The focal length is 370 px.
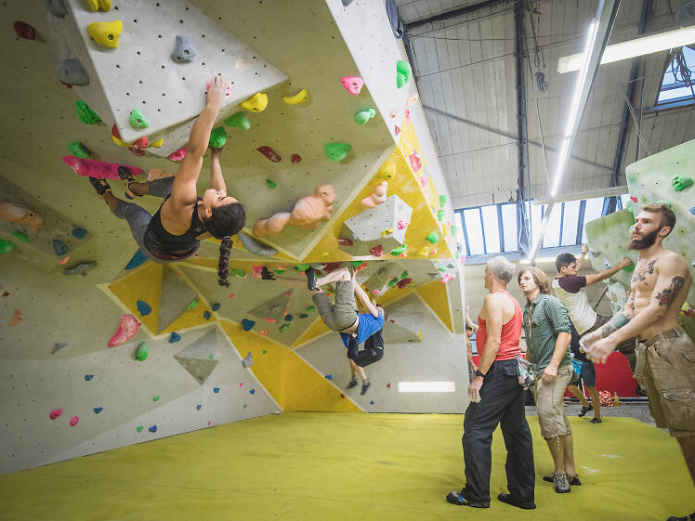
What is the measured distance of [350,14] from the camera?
6.24 feet

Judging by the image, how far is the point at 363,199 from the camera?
125 inches

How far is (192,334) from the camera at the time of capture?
15.7ft

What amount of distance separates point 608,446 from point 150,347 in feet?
15.3

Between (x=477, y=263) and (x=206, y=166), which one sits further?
(x=477, y=263)

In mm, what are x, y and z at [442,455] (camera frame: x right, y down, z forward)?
(825, 1691, 3193)

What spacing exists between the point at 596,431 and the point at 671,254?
9.93 feet

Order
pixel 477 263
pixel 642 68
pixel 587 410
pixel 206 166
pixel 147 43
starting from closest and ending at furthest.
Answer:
pixel 147 43
pixel 206 166
pixel 587 410
pixel 642 68
pixel 477 263

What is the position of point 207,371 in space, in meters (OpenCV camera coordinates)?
(-1.88, 1.50, 4.96)

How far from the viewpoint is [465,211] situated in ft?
34.4

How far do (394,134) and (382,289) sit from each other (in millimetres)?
3317

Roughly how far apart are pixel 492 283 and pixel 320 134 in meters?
1.50

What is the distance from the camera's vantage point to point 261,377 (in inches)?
243

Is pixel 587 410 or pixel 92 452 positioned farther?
pixel 587 410

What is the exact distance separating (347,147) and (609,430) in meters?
4.07

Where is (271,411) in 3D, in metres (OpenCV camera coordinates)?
(-1.33, 2.66, 6.46)

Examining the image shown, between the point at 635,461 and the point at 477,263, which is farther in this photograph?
the point at 477,263

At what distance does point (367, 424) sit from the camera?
5.09 metres

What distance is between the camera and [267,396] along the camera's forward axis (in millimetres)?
6335

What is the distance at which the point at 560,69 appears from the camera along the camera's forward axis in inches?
130

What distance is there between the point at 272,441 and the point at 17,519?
2322 millimetres

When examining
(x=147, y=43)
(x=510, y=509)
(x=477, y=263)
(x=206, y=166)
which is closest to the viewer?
(x=147, y=43)

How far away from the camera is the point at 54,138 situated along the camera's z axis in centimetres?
225
